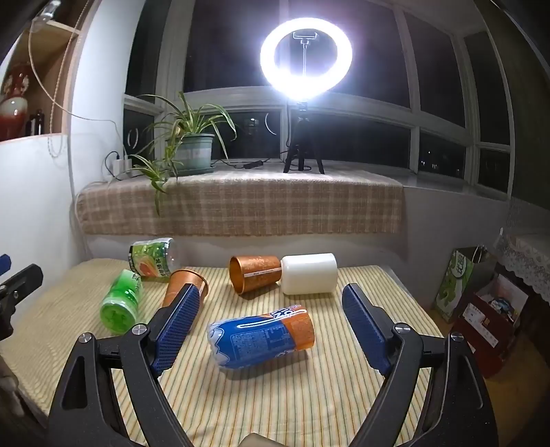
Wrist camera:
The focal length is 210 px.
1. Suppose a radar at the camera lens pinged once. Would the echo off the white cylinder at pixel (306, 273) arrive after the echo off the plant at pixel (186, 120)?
No.
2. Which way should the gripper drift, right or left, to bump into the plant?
Left.
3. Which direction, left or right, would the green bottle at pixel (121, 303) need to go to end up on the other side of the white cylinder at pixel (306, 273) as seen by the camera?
Right.
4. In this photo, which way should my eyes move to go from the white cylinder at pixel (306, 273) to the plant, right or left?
Left.
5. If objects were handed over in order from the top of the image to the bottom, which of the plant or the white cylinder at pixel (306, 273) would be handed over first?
The plant.
